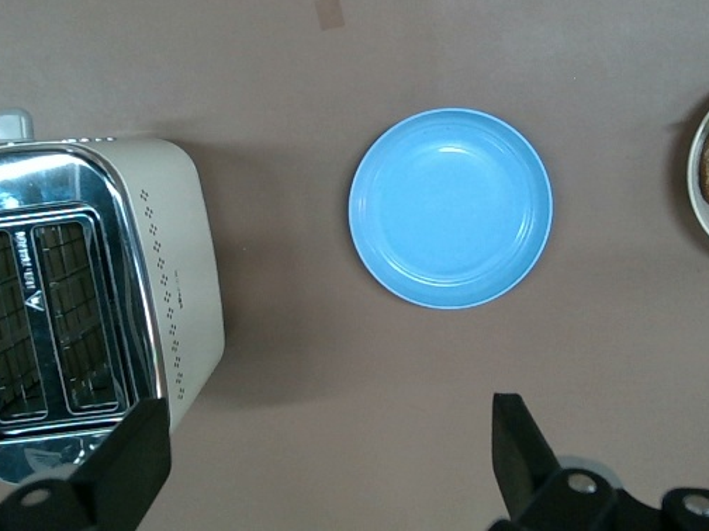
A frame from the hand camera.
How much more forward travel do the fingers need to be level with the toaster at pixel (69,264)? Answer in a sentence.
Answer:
The forward offset of the toaster at pixel (69,264) from the gripper's fingertips along the approach axis is 23.3 cm.
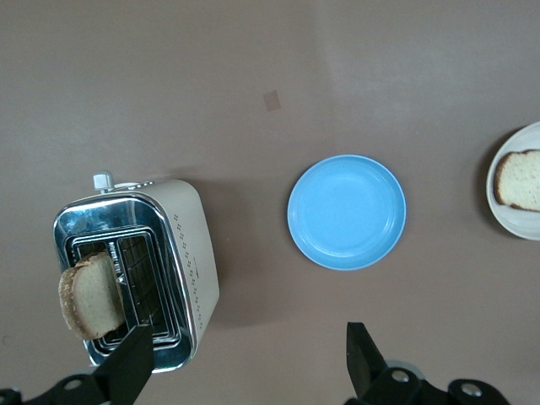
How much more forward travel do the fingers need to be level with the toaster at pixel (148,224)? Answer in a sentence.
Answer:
The forward offset of the toaster at pixel (148,224) from the gripper's fingertips along the approach axis is 23.5 cm.
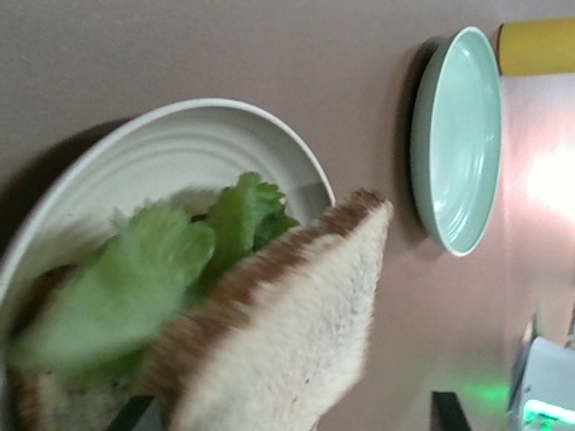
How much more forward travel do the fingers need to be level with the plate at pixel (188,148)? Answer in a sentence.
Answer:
The forward offset of the plate at pixel (188,148) from the gripper's fingertips along the approach axis is 7.1 cm.
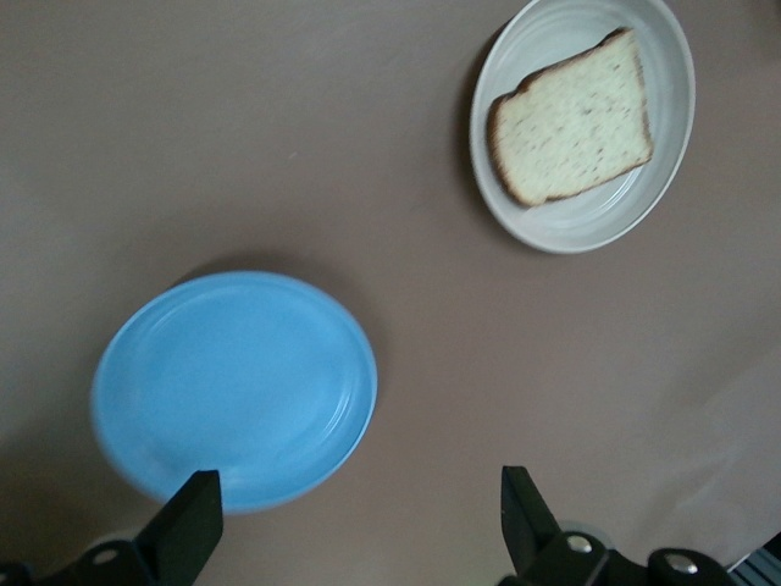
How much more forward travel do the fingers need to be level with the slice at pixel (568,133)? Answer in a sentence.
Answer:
The forward offset of the slice at pixel (568,133) from the gripper's fingertips along the approach axis is 22.2 cm.
